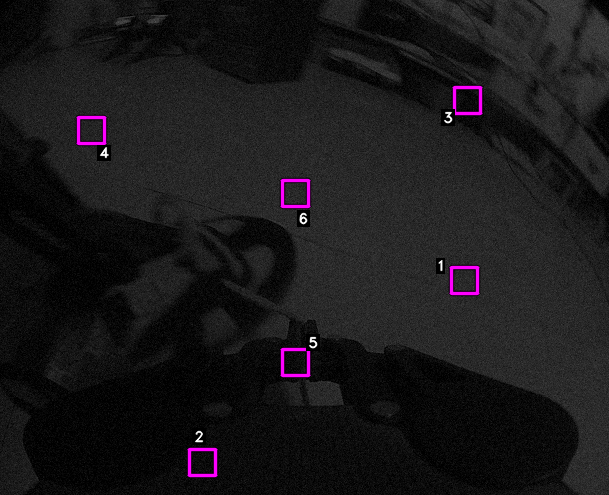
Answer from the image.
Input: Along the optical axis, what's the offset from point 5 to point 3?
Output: 850 mm
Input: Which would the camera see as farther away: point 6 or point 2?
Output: Point 6
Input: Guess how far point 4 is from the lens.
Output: 336 mm
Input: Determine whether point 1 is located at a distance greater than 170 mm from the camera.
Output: Yes
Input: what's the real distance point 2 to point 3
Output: 1388 mm
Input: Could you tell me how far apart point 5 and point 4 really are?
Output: 488 mm
